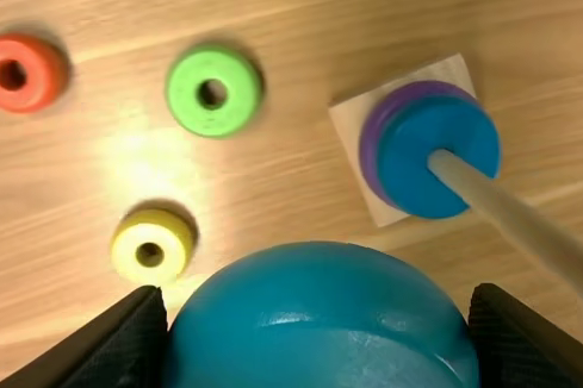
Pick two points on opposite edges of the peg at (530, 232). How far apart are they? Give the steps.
Actual size ≈ 1.3 cm
Edge pixels: (518, 248), (544, 217)
Size in the image = √((544 - 518)² + (248 - 217)²) = 40 px
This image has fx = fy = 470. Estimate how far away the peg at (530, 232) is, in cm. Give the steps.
Distance = focal length · actual size / size in the image = 470 · 1.3 / 40 = 15.3 cm
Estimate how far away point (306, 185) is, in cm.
30.1
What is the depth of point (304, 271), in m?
0.08
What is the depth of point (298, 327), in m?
0.07
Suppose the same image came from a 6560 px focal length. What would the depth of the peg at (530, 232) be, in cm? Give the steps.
Distance = focal length · actual size / size in the image = 6560 · 1.3 / 40 = 213.2 cm
